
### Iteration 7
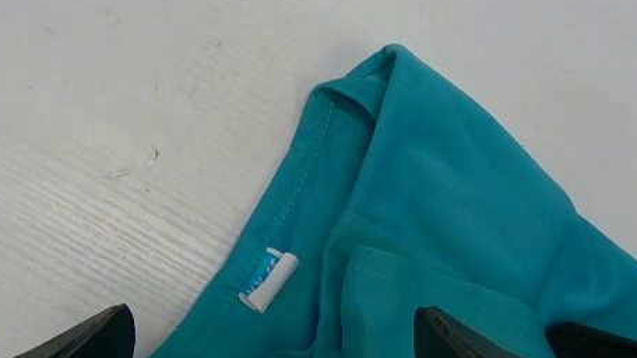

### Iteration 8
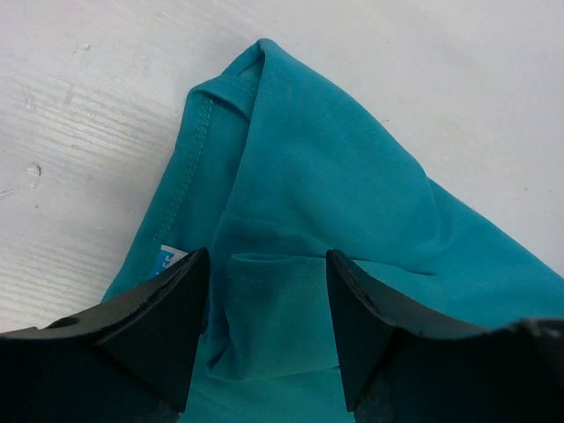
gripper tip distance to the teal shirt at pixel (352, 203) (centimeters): 5
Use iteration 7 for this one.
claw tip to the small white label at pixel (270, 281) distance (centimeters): 7
